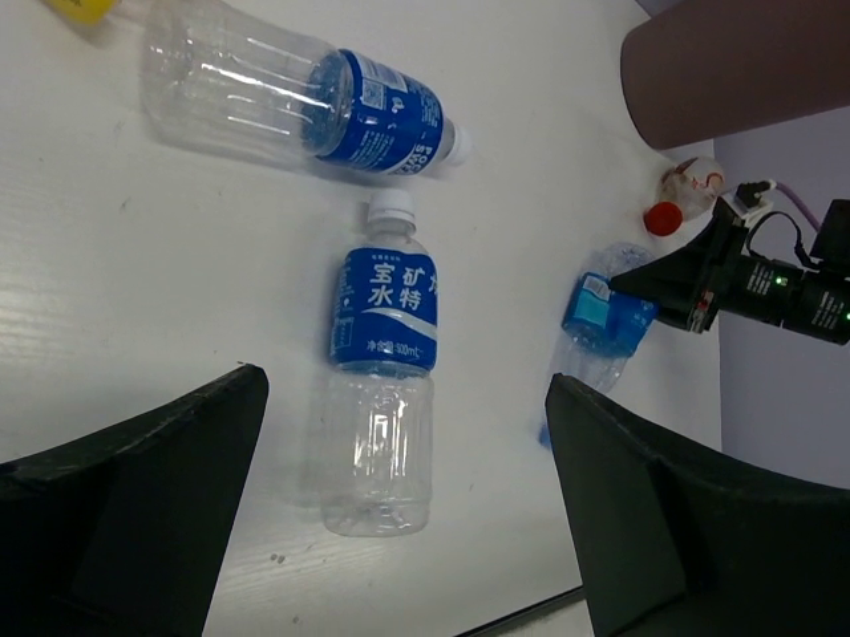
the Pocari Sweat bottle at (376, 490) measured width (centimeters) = 5.9
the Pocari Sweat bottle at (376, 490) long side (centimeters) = 22.5
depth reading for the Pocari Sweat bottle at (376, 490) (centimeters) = 34.1
